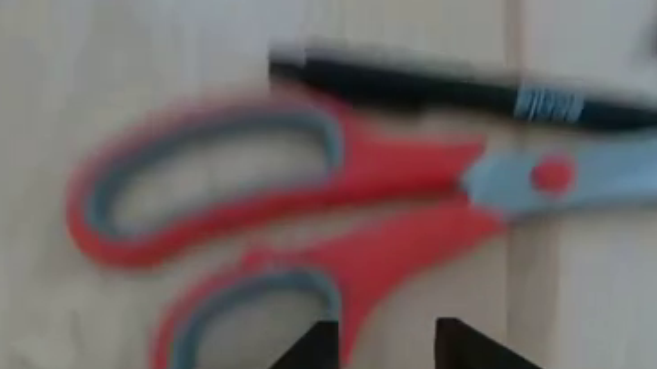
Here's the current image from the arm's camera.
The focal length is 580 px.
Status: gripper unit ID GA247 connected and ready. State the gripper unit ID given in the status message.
The gripper unit ID is GA247.
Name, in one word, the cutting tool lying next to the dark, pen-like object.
Scissors
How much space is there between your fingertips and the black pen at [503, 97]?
80mm
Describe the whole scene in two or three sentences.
A pair of scissors with red and grey handles lies on a pale, wood-like surface, next to a dark pen or marker. The dark tips of a gripper show at the bottom edge. The picture is blurry, and the scissor blades run out of view on the right.
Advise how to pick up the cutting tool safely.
Grip it by the handles, keeping clear of the blades.
